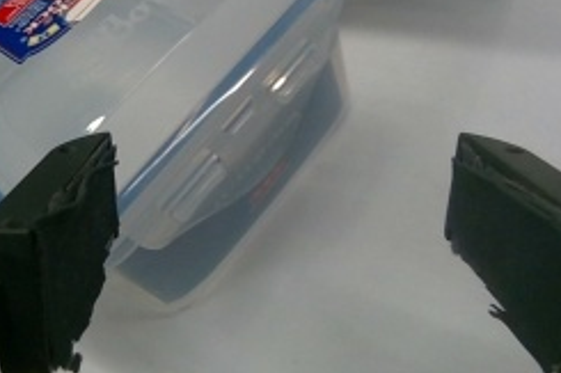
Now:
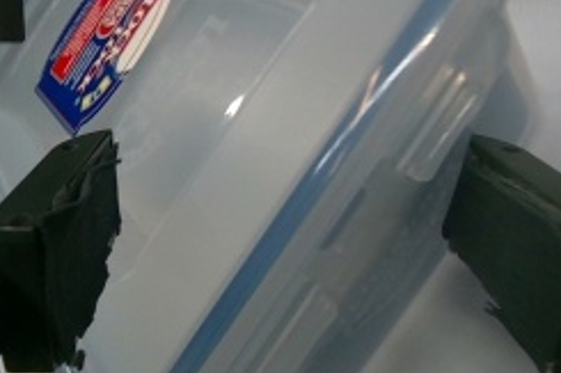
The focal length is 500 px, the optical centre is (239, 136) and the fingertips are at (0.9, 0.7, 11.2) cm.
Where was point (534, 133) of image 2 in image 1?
[346, 118]
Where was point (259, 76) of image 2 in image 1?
[175, 46]
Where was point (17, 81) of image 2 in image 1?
out of view
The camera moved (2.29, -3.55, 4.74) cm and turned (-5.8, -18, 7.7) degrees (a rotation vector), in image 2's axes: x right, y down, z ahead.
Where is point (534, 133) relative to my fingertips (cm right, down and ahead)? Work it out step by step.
In image 1: (346, 118)
Lens distortion: small
With the camera's turn undone = (346, 118) rotated by (5.8, 18, -7.7) degrees = (523, 33)
Disparity in y = 33 − 133 = -100 px
Pixels from centre = 33 − 136 = -103 px
Depth = (focal length × move down − pixels from centre × move ahead) / disparity = (500 × (-3.55) − (-103) × 4.74) / (-100) = (-1775 − (-488.22)) / (-100) = -1286.78 / (-100) = 12.9 cm
Right of the camera = (x − centre x) × depth / focal length = (534 − 239) × 12.9 / 500 = 7.6 cm
Down from the camera = (y − centre y) × depth / focal length = (133 − 136) × 12.9 / 500 = -0.1 cm
From the fingertips = (right, down, depth) − fingertips = (7.6, -0.1, 12.9) − (0.9, 0.7, 11.2) = (6.7, -0.8, 1.7) cm
Would closing now pinch that exact spot? no
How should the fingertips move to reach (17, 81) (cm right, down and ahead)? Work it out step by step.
In image 1: out of view, so can't triangulate
Estimated depth ≈ 17.6 cm
Right of the camera = (x − centre x) × depth / focal length = (17 − 239) × 17.6 / 500 = -7.8 cm
Down from the camera = (y − centre y) × depth / focal length = (81 − 136) × 17.6 / 500 = -1.9 cm
From the fingertips = (right, down, depth) − fingertips = (-7.8, -1.9, 17.6) − (0.9, 0.7, 11.2) = (-8.7, -2.6, 6.4) cm
Would closing now pinch that exact spot? no
